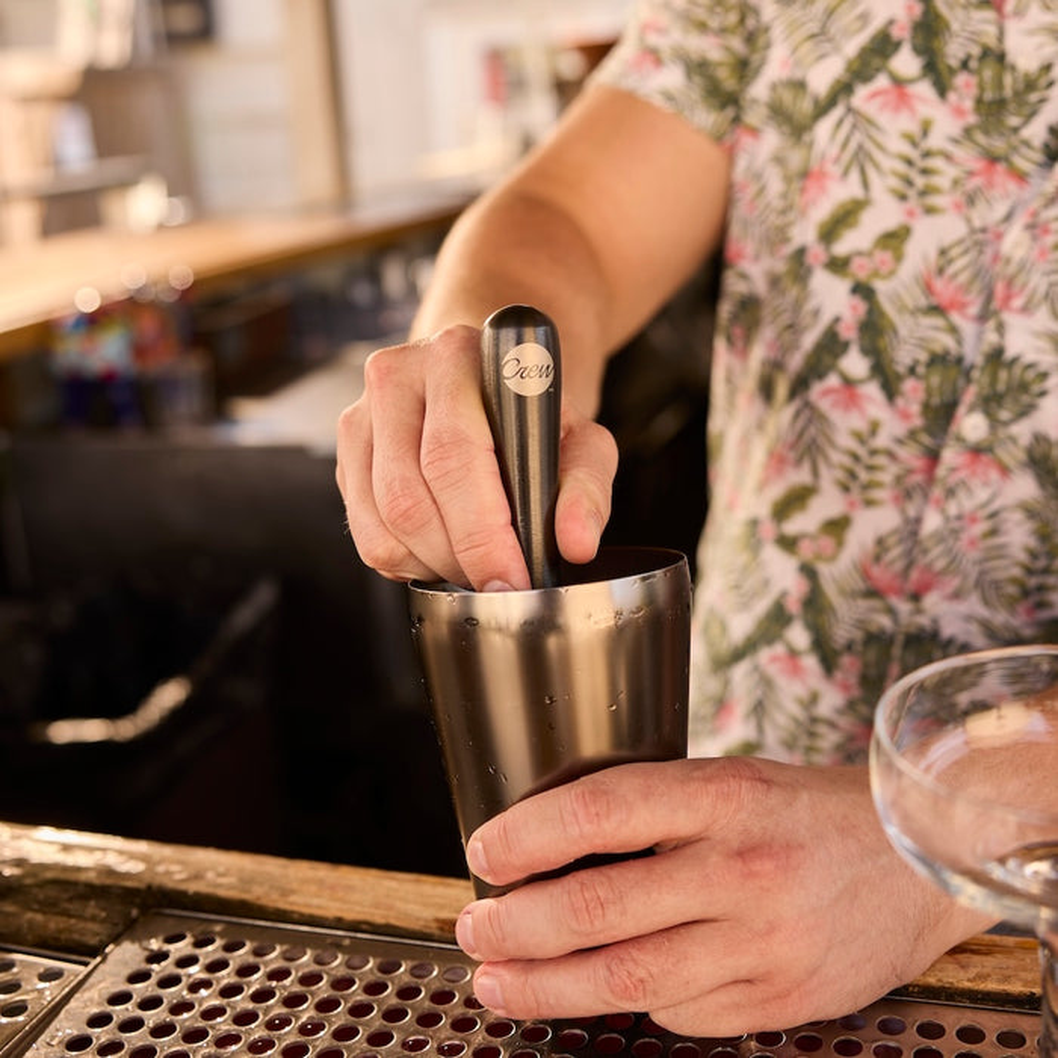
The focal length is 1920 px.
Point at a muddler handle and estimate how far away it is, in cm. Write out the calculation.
Pixel: (526, 426)
Edges: (514, 306), (541, 587)
Size in the image = √((541 − 514)² + (587 − 306)²) = 282 px
Real size ≈ 9.2 cm
Depth = focal length × real size ÷ size in the image = 1920 × 9.2 ÷ 282 = 62.6 cm
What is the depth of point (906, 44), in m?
0.920
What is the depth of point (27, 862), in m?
0.755
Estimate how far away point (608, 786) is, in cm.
61.0
